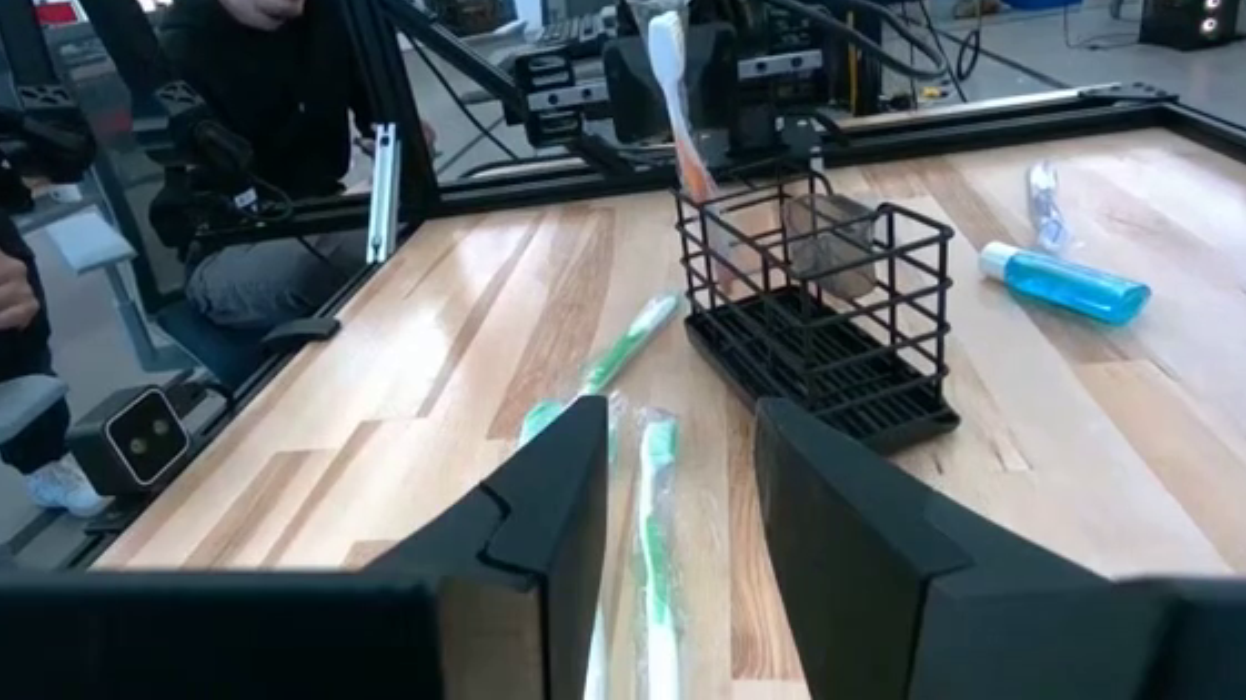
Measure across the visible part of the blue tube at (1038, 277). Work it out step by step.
True size ≈ 9.3 cm
Edges: (979, 260), (1141, 308)
Size in the image = √((1141 - 979)² + (308 - 260)²) = 169 px
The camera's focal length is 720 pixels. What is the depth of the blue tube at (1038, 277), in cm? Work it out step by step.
Distance from the camera = focal length × true size / size in the image = 720 × 9.3 / 169 = 39.6 cm
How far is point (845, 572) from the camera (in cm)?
7.4
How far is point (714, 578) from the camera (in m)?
0.290
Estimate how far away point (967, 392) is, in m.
0.366
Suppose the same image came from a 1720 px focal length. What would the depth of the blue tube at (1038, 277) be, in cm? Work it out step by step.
Distance from the camera = focal length × true size / size in the image = 1720 × 9.3 / 169 = 94.7 cm
